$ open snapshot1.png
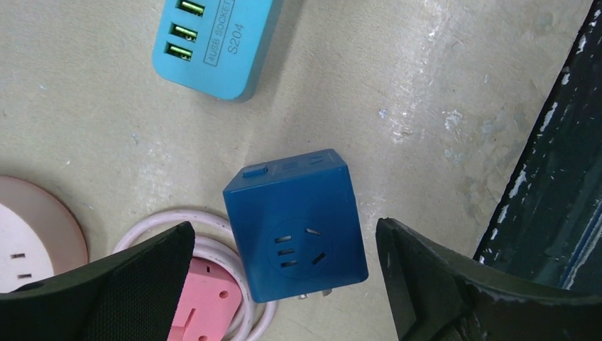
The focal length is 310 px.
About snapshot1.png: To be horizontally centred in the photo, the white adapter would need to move right.
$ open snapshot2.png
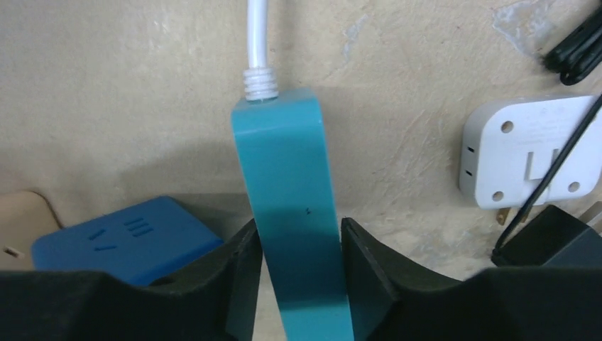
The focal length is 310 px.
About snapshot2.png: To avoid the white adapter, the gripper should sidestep left.
